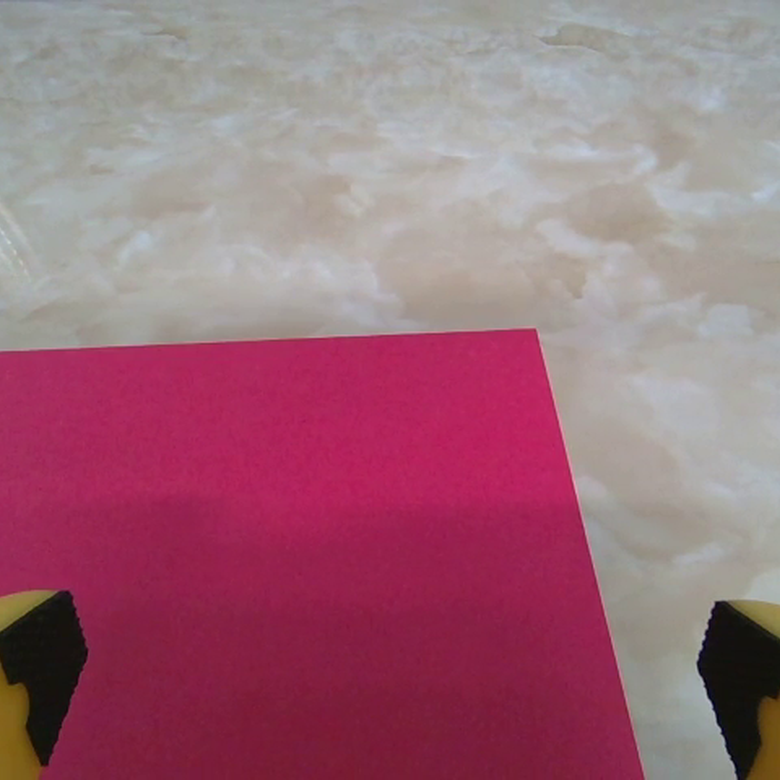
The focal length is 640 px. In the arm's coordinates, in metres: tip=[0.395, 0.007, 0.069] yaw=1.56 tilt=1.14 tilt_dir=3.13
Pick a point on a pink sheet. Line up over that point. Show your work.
Pink sheet: pixel (316, 543)
Spot straight below the gripper: (387, 719)
Offset right in the image ≈ -0.018 m
Offset up in the image ≈ 0.041 m
Image right, in the arm's axes = (cos(yaw), sin(yaw)) = (cos(1.56), sin(1.56)) = (0.011, 1.000)
Image up, in the arm's axes = (-sin(yaw), cos(yaw)) = (-1.000, 0.011)
Move = offset right × image right + offset up × image up = -0.018 × (0.011, 1.000) + 0.041 × (-1.000, 0.011) = (-0.041, -0.018) m
Target = tip + move = (0.395, 0.007) + (-0.041, -0.018) = (0.354, -0.011) m
Distance to move = √((-0.041)² + (-0.018)²) = 0.045 m
Lined up before the move (within 0.02 m)? 0.045 ≥ 0.02, so no
